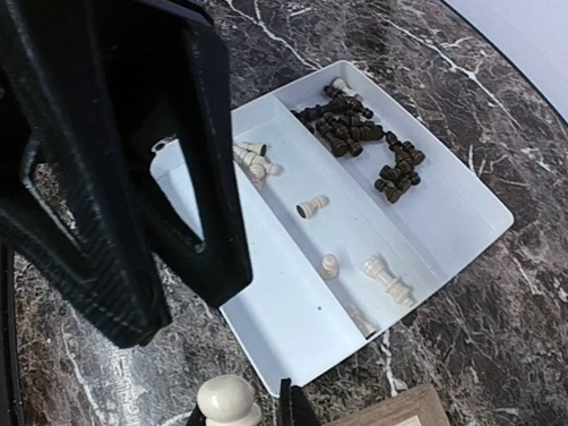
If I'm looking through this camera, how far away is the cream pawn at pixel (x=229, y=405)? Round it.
Its depth is about 3 in.
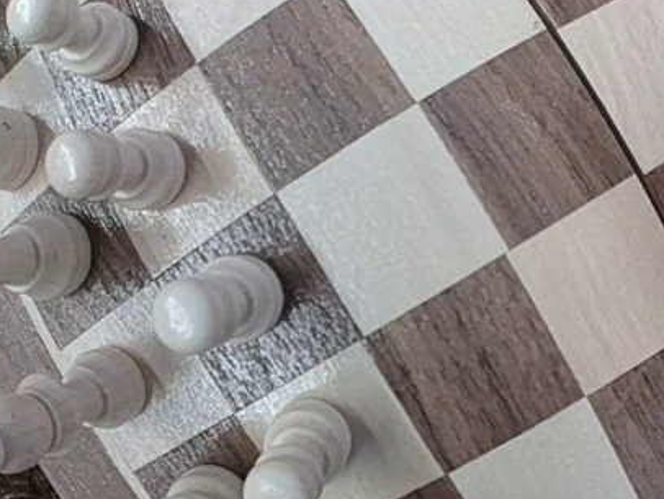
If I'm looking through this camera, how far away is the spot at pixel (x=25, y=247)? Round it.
Its depth is about 4 in.
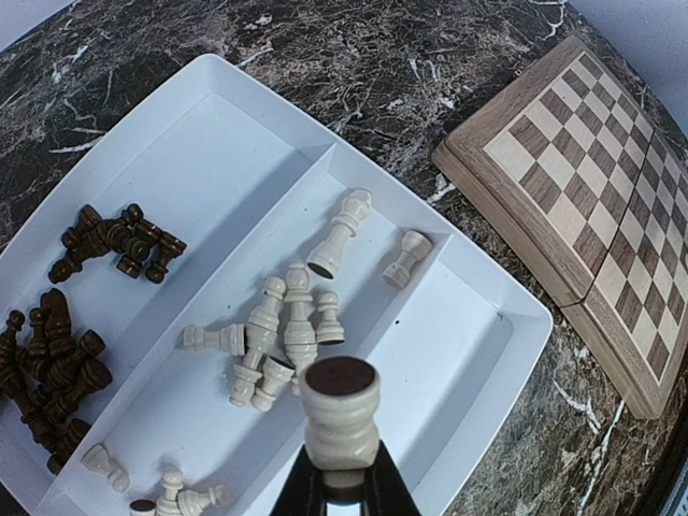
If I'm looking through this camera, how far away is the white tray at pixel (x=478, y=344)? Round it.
Its depth is about 8 in.
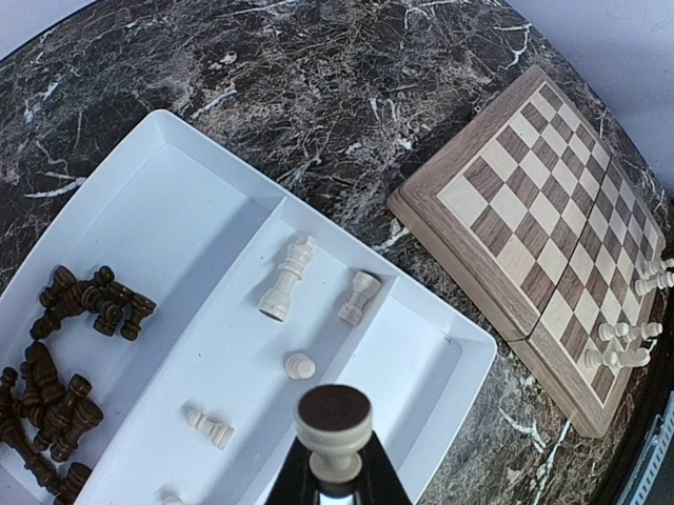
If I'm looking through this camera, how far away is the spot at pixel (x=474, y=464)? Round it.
Its depth is about 9 in.
